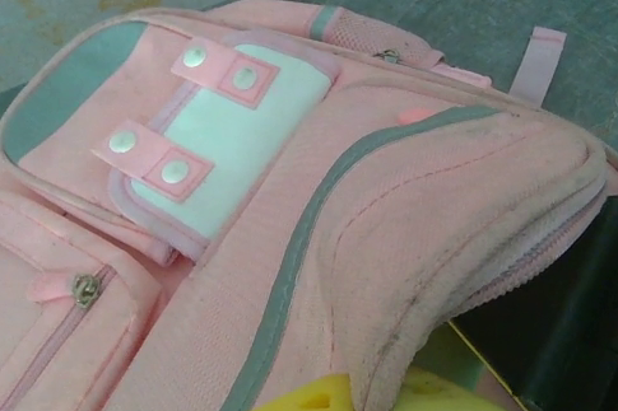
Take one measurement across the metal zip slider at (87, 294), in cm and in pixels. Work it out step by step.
Real size ≈ 1.5 cm
Endpoints: (87, 274), (87, 308)
Size in the image = 308 − 274 = 34 px
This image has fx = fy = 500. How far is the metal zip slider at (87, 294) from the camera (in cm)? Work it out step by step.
Depth = focal length × real size / size in the image = 500 × 1.5 / 34 = 22.1 cm
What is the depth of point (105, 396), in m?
0.20
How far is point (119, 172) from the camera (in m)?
0.24
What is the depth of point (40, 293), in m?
0.22
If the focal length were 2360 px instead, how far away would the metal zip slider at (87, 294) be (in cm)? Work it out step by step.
Depth = focal length × real size / size in the image = 2360 × 1.5 / 34 = 104.1 cm
